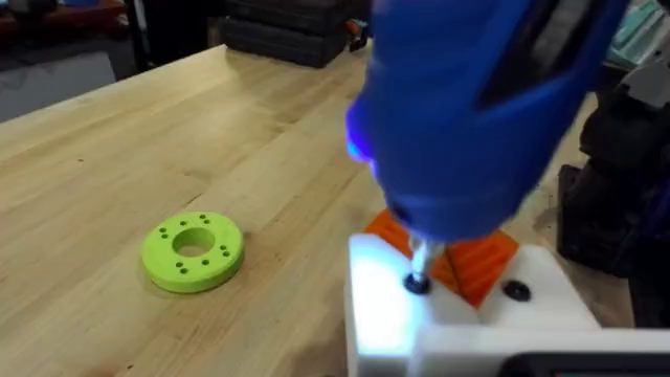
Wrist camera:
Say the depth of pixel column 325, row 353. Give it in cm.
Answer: approximately 30.2 cm
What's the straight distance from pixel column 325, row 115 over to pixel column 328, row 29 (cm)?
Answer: approximately 23.8 cm
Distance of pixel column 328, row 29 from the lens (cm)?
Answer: approximately 75.8 cm
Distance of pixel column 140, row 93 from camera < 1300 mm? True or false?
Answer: true
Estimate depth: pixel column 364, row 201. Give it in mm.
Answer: approximately 457 mm
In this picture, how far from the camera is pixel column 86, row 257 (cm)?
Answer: approximately 35.3 cm
